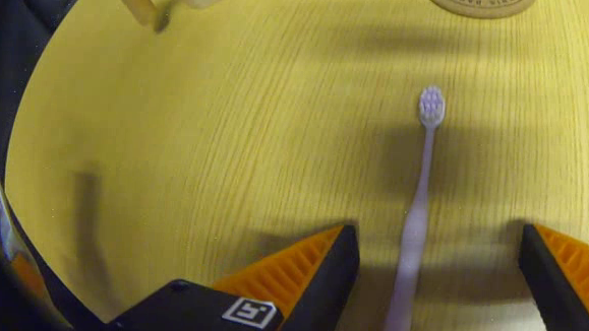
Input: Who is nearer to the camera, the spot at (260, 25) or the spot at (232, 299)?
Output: the spot at (232, 299)
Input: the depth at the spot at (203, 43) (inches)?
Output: 9.6 in
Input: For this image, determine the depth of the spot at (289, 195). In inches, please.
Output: 7.0 in
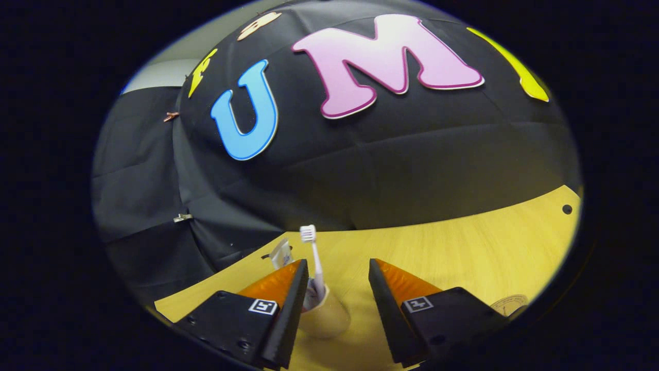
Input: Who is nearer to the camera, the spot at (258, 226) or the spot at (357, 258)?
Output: the spot at (357, 258)
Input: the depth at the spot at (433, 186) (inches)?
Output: 11.9 in
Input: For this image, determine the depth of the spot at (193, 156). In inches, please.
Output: 22.8 in
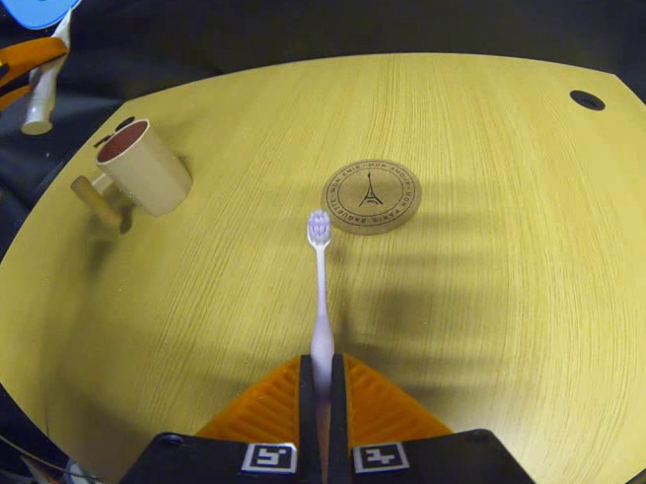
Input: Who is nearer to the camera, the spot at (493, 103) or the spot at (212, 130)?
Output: the spot at (493, 103)
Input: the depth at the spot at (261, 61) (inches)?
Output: 18.7 in
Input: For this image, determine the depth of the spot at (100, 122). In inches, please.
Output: 24.4 in
